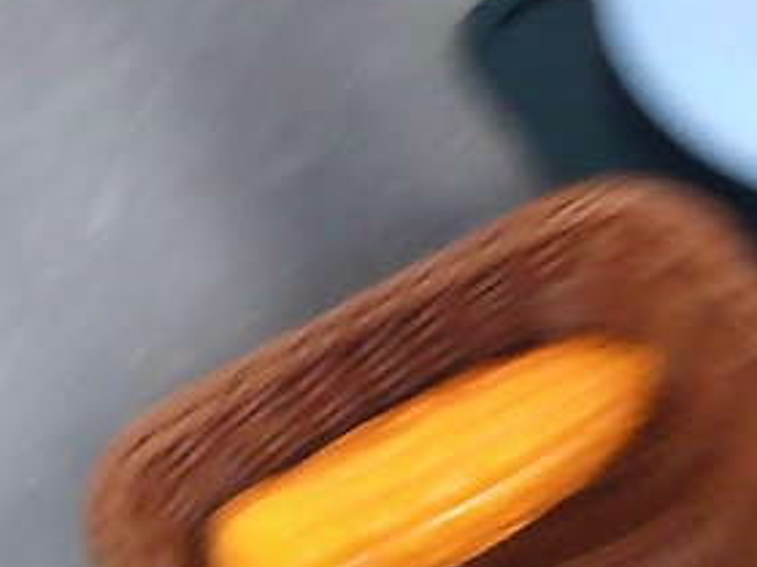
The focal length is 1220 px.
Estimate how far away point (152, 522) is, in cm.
35.5
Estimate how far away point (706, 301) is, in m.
0.335
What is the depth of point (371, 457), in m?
0.339
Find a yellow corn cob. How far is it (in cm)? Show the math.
Location: (444, 476)
Edges: (398, 406), (476, 554)
Size in the image = √((476 - 398)² + (554 - 406)²) = 167 px
Actual size ≈ 4.6 cm
Distance = focal length × actual size / size in the image = 1220 × 4.6 / 167 = 33.6 cm
